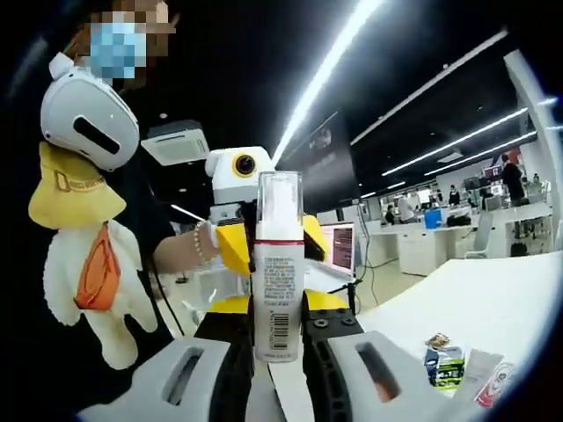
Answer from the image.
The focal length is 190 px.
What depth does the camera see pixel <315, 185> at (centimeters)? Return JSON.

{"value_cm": 80}

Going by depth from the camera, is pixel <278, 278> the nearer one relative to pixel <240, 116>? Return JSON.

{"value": true}

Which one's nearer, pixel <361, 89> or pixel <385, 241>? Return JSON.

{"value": "pixel <361, 89>"}

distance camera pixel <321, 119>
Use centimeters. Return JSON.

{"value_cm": 278}

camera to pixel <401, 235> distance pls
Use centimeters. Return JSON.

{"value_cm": 253}

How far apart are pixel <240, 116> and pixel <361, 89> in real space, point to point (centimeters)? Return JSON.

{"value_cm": 179}

